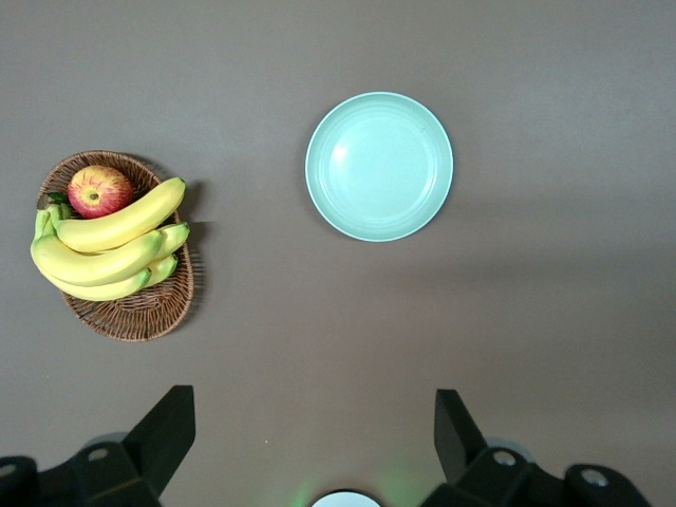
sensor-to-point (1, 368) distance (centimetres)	66
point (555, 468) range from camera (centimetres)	67
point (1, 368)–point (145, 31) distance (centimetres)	57
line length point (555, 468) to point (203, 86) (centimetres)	81
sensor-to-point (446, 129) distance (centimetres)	56
